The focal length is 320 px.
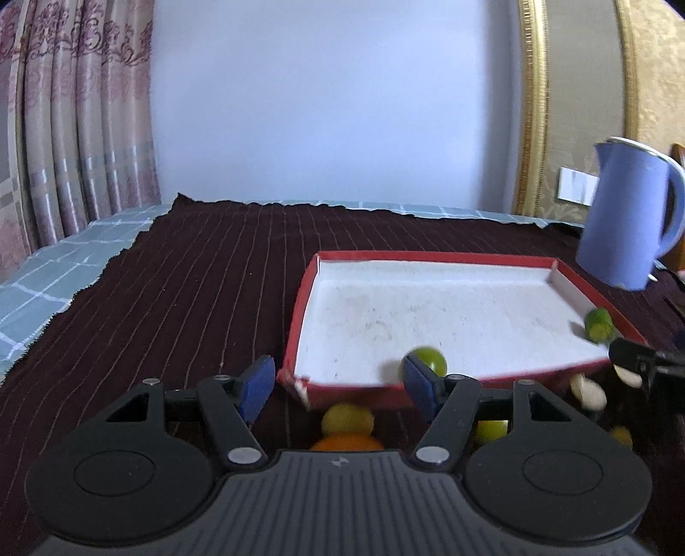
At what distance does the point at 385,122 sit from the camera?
0.83m

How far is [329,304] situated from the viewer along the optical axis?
0.32 m

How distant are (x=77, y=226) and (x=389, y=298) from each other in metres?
0.88

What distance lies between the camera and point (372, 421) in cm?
17.8

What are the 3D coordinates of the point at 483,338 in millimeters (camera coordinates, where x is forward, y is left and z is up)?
(269, -131, -49)

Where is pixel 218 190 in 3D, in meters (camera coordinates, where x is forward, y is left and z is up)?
(1.021, 0.422, 0.327)

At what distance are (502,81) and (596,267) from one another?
2.096ft

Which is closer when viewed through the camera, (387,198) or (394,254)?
(394,254)

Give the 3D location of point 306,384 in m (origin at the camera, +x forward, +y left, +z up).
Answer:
(0.180, 0.020, -0.058)

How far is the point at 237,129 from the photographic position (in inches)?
35.94

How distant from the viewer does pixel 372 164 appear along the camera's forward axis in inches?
35.36

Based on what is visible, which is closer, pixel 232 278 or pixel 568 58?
pixel 232 278

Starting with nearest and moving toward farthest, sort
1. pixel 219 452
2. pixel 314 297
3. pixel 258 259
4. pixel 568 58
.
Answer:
1. pixel 219 452
2. pixel 314 297
3. pixel 258 259
4. pixel 568 58

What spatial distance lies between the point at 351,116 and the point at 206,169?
526 mm

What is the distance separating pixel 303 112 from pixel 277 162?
18.1 cm

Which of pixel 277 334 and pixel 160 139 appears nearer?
pixel 277 334

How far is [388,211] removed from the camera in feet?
1.97

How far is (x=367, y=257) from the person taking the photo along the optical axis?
0.35 m

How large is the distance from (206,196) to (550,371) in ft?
3.67

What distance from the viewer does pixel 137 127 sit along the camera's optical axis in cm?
91.8

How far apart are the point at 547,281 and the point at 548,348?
151 millimetres

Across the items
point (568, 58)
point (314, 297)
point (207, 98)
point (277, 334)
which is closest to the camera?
point (277, 334)

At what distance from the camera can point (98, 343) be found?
0.24 meters
